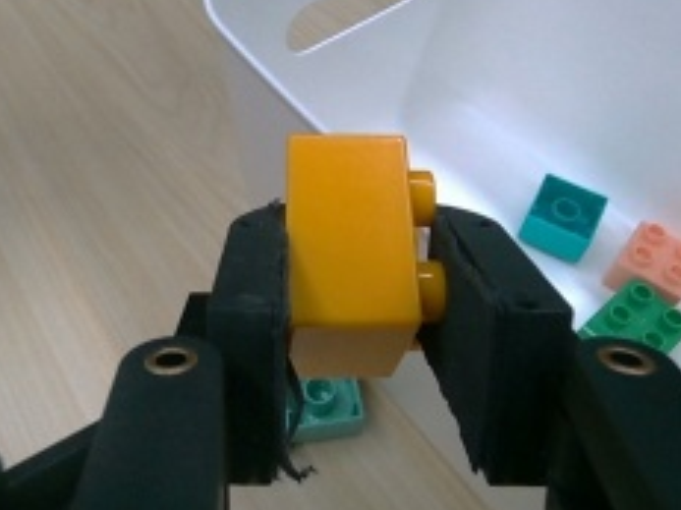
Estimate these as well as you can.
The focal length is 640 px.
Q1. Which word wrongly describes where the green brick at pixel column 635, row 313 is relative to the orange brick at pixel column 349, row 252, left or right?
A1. Left.

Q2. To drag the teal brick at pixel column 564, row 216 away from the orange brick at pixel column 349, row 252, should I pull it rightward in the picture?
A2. Yes.

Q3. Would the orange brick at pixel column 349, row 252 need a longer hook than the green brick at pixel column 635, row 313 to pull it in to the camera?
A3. No.

